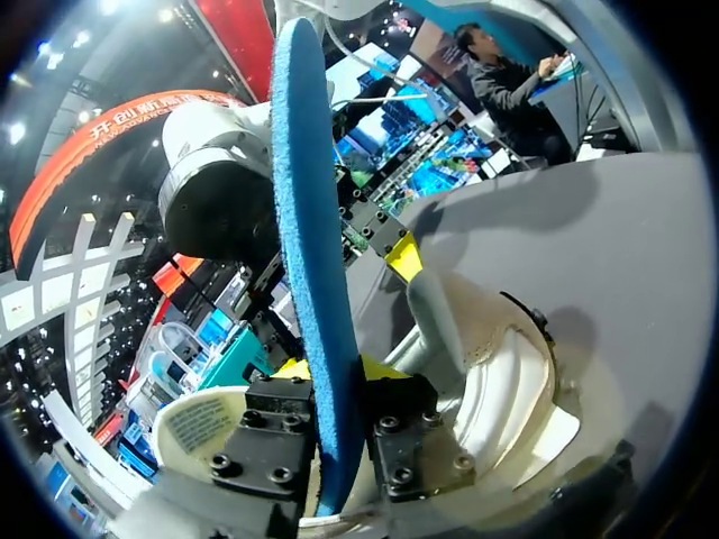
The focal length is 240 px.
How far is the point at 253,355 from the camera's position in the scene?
446 millimetres

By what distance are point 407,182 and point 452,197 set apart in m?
1.89

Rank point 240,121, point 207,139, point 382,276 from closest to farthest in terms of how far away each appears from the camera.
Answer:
point 207,139, point 240,121, point 382,276

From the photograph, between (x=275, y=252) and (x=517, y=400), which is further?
(x=275, y=252)

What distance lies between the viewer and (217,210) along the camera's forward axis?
0.12 m

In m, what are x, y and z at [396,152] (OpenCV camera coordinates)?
(0.459, -1.198, 2.212)

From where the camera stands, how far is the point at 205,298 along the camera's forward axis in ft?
18.68

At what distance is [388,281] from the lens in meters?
0.48

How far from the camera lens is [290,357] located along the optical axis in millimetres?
148

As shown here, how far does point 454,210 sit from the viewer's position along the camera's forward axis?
1.481 ft

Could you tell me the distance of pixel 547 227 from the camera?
0.19m

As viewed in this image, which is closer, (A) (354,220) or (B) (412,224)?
(A) (354,220)

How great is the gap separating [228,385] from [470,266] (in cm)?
41.0

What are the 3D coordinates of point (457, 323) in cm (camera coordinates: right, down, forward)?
(3.3, 1.7, 6.8)

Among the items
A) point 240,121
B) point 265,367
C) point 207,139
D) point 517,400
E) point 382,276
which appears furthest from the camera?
point 382,276

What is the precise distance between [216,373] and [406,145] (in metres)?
2.50

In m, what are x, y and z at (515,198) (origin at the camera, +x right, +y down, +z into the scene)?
(0.242, -0.104, 0.280)

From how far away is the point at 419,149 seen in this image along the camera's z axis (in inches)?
86.63

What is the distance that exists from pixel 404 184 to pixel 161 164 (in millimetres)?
5036

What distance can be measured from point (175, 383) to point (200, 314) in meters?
2.06

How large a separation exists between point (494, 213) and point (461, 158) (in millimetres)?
2360

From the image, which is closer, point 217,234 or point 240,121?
point 217,234

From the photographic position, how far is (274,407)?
6.7 centimetres
